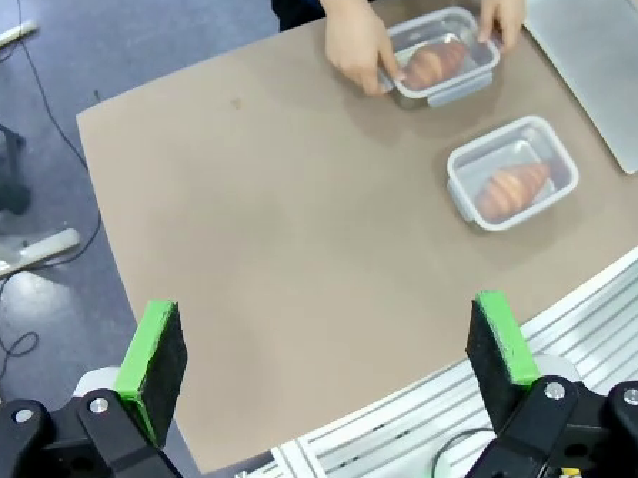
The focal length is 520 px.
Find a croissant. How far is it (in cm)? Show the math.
Pixel: (513, 187)
Edge pixels: (503, 168), (523, 209)
Span in the image = √((523 - 503)² + (209 - 168)²) = 46 px
Physical span ≈ 6.8 cm
Depth = focal length · physical span / span in the image = 520 · 6.8 / 46 = 76.9 cm
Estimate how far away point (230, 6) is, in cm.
200.0
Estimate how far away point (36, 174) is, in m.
1.716
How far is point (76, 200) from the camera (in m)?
1.687
